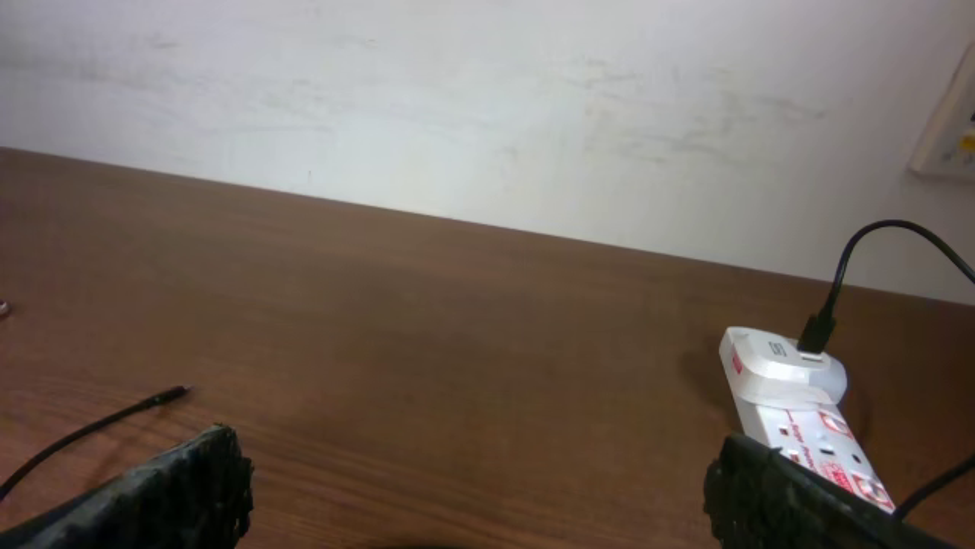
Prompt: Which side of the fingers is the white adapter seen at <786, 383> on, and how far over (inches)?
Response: For the white adapter seen at <786, 383>: 7.9 inches right.

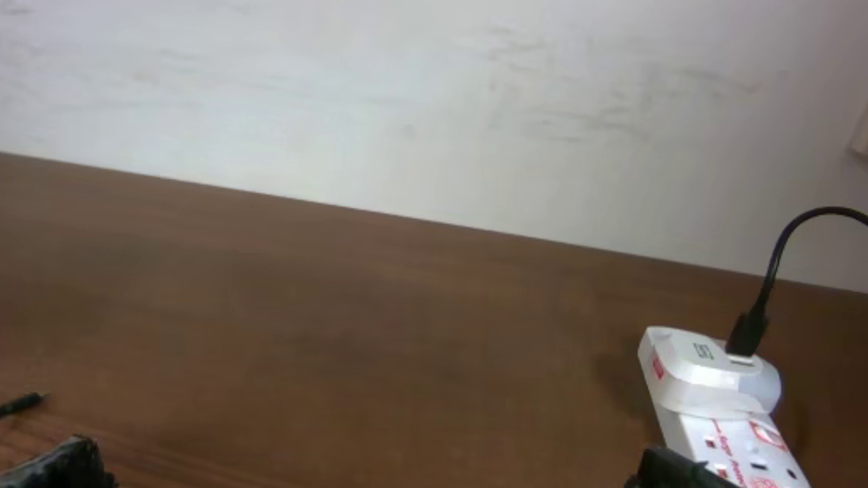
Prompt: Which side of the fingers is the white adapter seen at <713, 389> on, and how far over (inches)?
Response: For the white adapter seen at <713, 389>: 7.9 inches right.

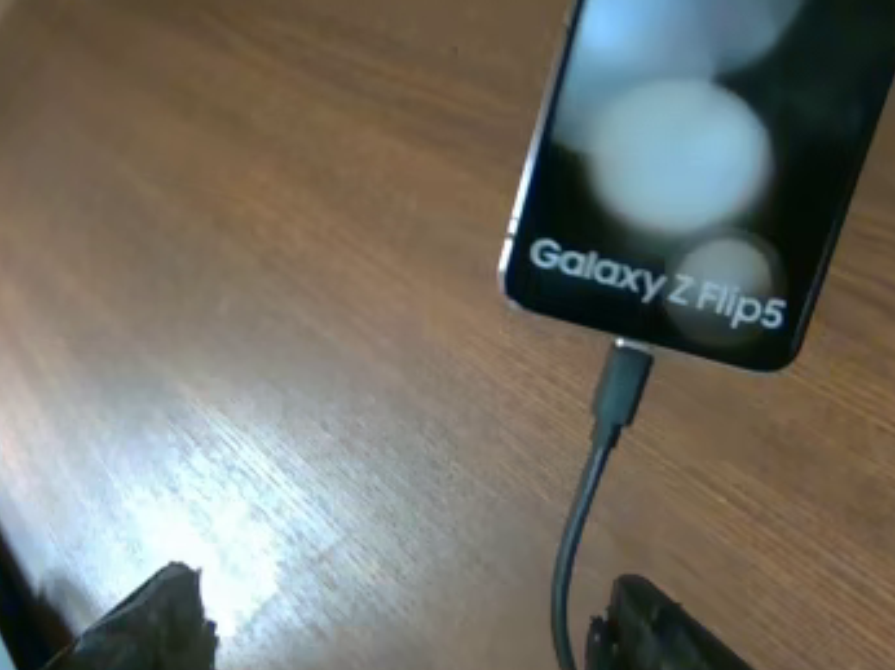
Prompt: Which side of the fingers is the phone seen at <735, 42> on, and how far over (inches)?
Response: For the phone seen at <735, 42>: 2.9 inches right.

